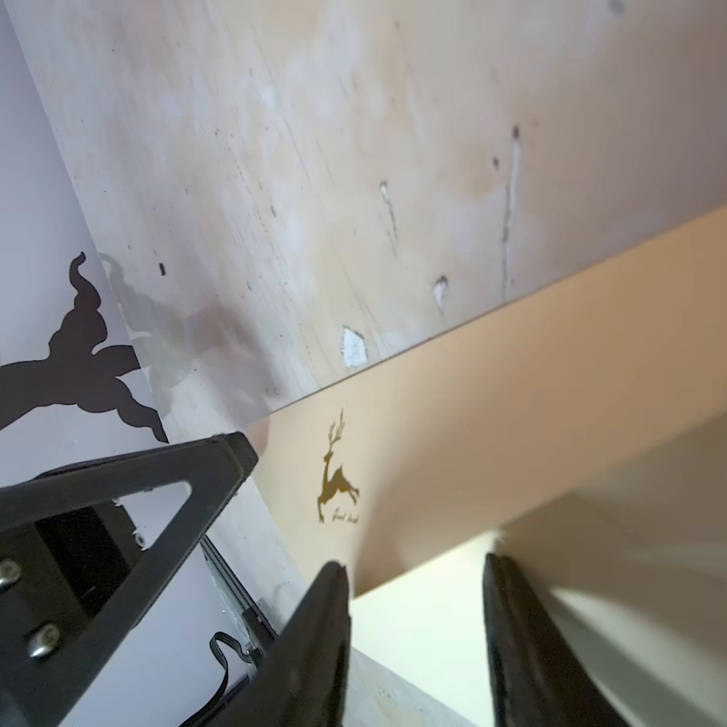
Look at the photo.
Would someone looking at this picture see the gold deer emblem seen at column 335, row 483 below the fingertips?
No.
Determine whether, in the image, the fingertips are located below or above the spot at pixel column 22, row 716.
Above.
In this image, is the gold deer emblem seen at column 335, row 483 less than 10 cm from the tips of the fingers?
Yes.
